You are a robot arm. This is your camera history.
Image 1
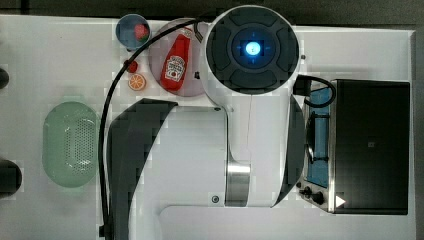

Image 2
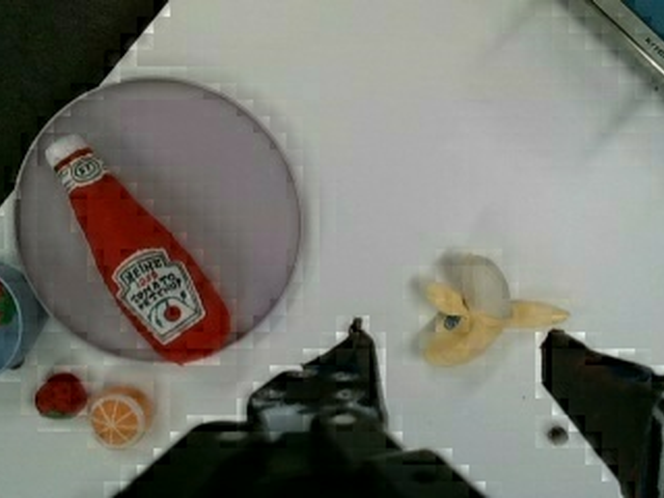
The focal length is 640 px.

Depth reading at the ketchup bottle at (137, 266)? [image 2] 51.8 cm.
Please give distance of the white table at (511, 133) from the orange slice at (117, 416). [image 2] 42.4 cm.
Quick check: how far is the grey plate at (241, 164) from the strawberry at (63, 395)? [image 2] 25.4 cm.
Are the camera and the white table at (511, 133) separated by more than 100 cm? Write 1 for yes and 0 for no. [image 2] 0
